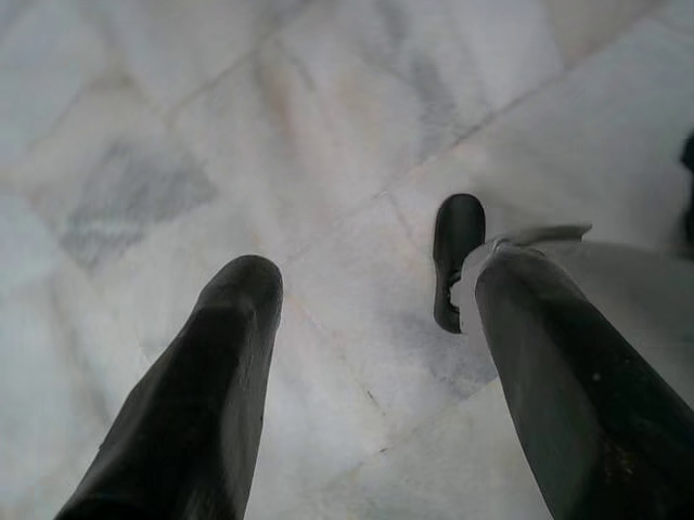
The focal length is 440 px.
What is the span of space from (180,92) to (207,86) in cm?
4.0

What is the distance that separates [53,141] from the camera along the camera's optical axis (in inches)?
24.19

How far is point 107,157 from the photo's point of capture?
2.007ft

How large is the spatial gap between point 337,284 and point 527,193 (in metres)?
0.29

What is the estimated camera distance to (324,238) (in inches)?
23.84

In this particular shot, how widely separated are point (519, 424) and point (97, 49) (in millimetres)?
714

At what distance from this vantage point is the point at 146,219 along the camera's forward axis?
0.62 metres

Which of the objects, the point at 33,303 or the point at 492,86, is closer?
the point at 492,86

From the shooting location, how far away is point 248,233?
0.61 metres

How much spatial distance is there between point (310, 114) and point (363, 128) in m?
0.07

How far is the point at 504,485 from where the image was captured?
61.7cm

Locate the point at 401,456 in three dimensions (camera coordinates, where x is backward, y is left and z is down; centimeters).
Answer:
(-62.5, -8.3, 28.6)

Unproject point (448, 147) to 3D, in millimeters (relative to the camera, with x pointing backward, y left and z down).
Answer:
(-585, -141, -153)

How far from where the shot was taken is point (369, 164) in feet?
1.95

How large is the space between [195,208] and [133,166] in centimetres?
10.7

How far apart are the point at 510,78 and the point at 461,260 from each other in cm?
25.3

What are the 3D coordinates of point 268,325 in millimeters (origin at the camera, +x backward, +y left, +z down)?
(-90, 16, 14)

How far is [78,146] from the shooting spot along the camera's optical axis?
2.011 ft

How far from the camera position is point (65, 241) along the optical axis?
0.63 m
